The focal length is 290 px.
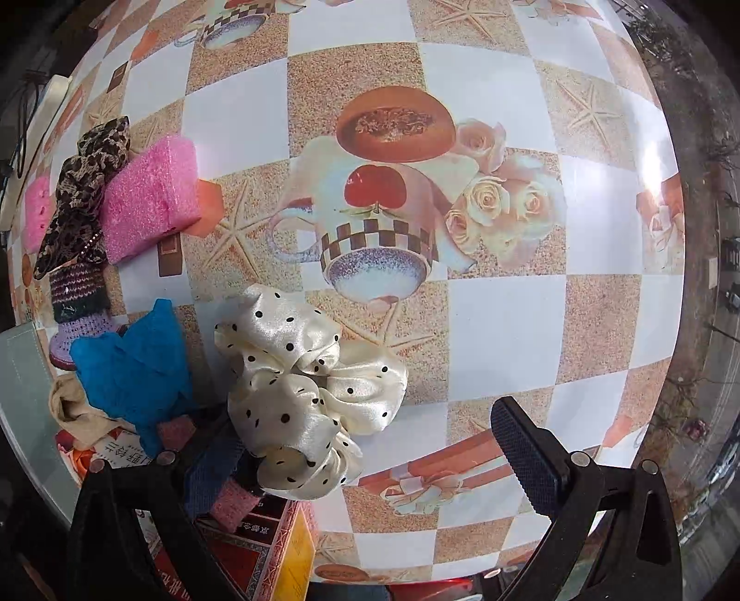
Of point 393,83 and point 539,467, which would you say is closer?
point 539,467

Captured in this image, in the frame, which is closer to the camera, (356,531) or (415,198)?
(415,198)

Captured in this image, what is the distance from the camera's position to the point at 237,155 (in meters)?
0.111

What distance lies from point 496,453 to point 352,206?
0.530 ft

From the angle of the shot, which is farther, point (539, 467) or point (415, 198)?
point (415, 198)

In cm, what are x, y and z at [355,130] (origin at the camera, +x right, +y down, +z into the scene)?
(-0.8, -8.3, 10.8)

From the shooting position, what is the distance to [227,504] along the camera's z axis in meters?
0.103

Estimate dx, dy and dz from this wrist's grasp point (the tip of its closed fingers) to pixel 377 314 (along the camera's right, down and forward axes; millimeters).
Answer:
(1, -37, 1)

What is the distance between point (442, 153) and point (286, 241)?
8.1 cm

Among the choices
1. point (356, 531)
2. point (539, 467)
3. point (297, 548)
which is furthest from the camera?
point (356, 531)

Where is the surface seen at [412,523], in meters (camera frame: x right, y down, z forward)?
(0.030, 0.155, 0.171)

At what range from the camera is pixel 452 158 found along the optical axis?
110 mm

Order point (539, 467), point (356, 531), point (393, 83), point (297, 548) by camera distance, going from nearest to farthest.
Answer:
point (539, 467) → point (393, 83) → point (297, 548) → point (356, 531)

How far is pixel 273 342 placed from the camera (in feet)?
0.331

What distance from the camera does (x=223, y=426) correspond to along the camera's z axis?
0.278 feet

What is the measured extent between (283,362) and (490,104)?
0.149 meters

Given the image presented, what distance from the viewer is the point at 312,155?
4.39 inches

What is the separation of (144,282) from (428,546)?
0.287 metres

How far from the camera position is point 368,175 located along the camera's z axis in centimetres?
11.3

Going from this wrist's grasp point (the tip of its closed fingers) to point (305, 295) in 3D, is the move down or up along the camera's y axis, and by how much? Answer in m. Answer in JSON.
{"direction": "up", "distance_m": 0.046}

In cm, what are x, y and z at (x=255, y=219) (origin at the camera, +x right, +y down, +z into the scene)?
(-5.5, -4.5, 12.0)

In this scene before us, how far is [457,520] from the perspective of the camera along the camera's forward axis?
6.70 inches

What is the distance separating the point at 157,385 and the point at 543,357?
0.199 meters

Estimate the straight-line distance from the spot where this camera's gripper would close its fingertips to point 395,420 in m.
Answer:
0.028

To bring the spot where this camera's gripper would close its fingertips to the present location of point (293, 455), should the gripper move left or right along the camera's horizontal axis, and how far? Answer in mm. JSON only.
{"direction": "left", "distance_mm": 27}

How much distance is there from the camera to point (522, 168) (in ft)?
0.355

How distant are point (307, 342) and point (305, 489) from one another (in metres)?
0.056
